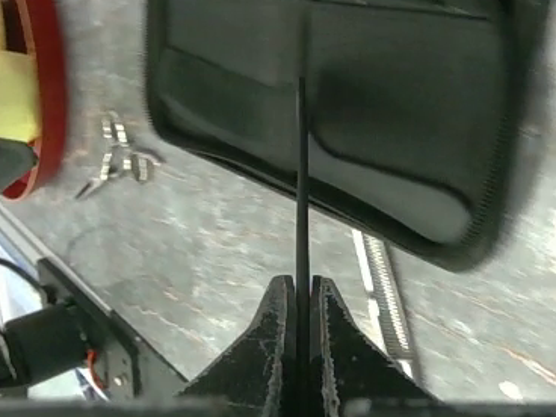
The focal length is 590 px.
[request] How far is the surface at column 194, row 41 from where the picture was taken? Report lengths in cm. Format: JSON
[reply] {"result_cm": 31.4}
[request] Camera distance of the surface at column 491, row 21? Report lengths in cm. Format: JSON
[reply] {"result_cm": 18.3}
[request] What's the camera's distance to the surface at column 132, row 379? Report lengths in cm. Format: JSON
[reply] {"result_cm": 50.1}
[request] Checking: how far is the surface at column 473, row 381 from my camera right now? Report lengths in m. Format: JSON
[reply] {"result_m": 0.236}
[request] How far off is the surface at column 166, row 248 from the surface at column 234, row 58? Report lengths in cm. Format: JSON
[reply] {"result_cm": 16.9}
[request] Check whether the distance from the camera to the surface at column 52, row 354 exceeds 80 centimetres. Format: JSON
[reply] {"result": false}
